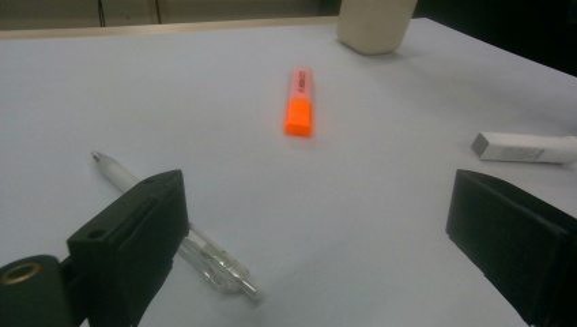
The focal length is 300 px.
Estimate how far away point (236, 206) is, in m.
0.191
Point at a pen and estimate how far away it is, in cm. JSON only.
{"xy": [219, 267], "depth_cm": 15.7}
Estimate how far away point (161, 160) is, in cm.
21.3
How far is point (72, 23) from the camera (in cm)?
118.0
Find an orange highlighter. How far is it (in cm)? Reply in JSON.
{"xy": [300, 105], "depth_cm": 26.8}
